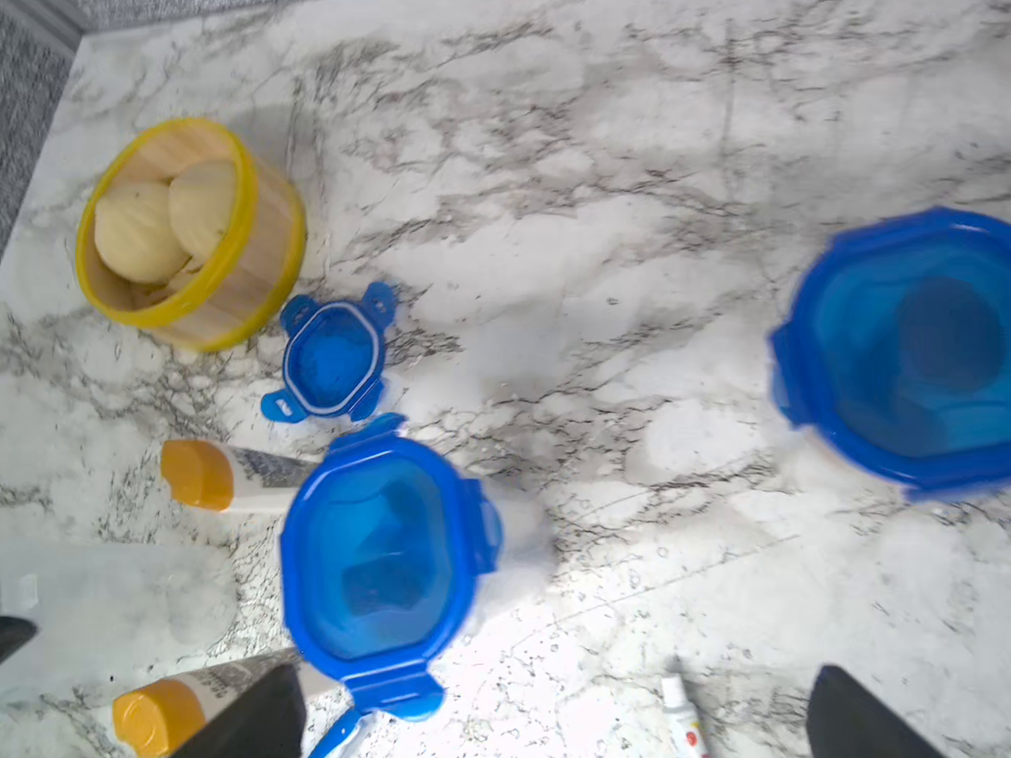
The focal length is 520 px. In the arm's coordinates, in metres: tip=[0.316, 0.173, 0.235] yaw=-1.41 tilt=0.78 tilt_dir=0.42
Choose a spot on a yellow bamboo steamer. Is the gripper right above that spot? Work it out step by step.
Yellow bamboo steamer: pixel (253, 267)
Where the gripper would land: (654, 611)
Gap right in the picture ≈ -0.290 m
Gap up in the picture ≈ 0.224 m
Picture right, in the arm's axes = (cos(yaw), sin(yaw)) = (cos(-1.41), sin(-1.41)) = (0.160, -0.987)
Picture up, in the arm's axes = (-sin(yaw), cos(yaw)) = (0.987, 0.160)
Move = gap right × picture right + gap up × picture up = -0.290 × (0.160, -0.987) + 0.224 × (0.987, 0.160) = (0.175, 0.322) m
Goal = tip + move = (0.316, 0.173) + (0.175, 0.322) = (0.491, 0.495) m
Length of the move = √(0.175² + 0.322²) = 0.366 m
Lined up (within 0.02 m)? 0.366 ≥ 0.02, so no
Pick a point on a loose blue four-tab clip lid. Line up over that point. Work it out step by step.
Loose blue four-tab clip lid: pixel (331, 361)
Where the gripper would land: (654, 611)
Gap right in the picture ≈ -0.241 m
Gap up in the picture ≈ 0.165 m
Picture right, in the arm's axes = (cos(yaw), sin(yaw)) = (cos(-1.41), sin(-1.41)) = (0.160, -0.987)
Picture up, in the arm's axes = (-sin(yaw), cos(yaw)) = (0.987, 0.160)
Move = gap right × picture right + gap up × picture up = -0.241 × (0.160, -0.987) + 0.165 × (0.987, 0.160) = (0.124, 0.264) m
Goal = tip + move = (0.316, 0.173) + (0.124, 0.264) = (0.440, 0.437) m
Length of the move = √(0.124² + 0.264²) = 0.292 m
Lined up before moving (within 0.02 m)? 0.292 ≥ 0.02, so no
